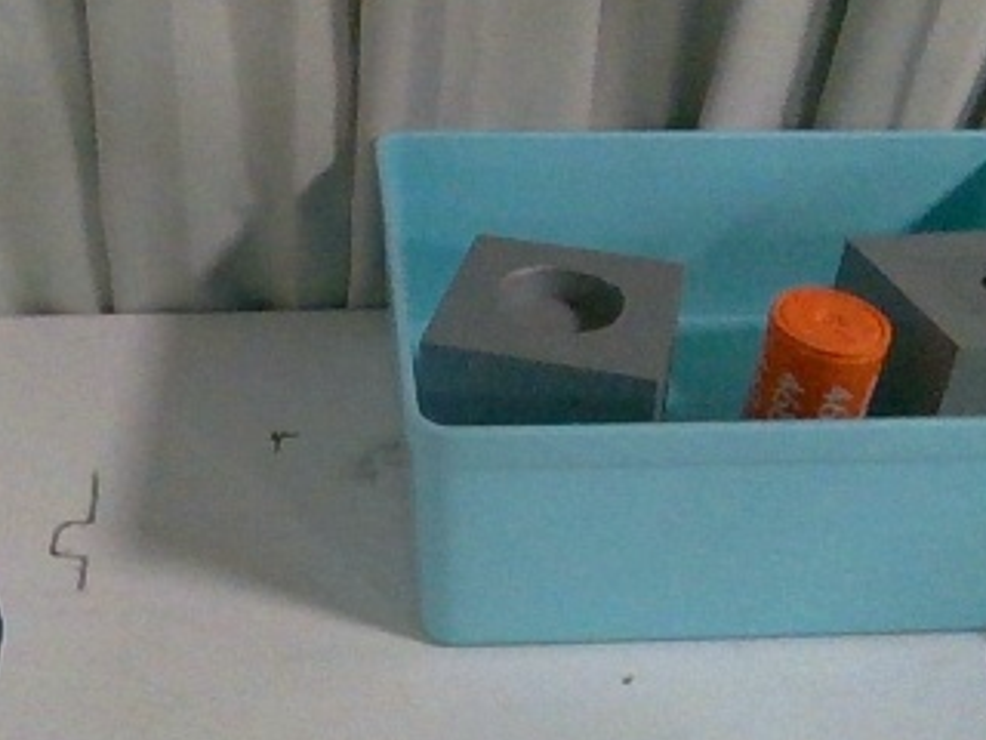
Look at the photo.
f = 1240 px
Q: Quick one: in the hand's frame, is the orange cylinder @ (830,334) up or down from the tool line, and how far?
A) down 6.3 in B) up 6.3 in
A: A
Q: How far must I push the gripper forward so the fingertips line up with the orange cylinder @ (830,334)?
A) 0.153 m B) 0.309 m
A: B
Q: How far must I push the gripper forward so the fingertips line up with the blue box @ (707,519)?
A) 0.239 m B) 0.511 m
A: A
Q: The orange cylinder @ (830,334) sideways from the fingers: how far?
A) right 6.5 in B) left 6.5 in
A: A
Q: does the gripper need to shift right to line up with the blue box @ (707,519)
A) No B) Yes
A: B
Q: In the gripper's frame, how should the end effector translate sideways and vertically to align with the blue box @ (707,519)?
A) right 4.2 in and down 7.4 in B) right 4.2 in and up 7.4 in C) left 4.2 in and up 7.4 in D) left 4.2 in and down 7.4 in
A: A
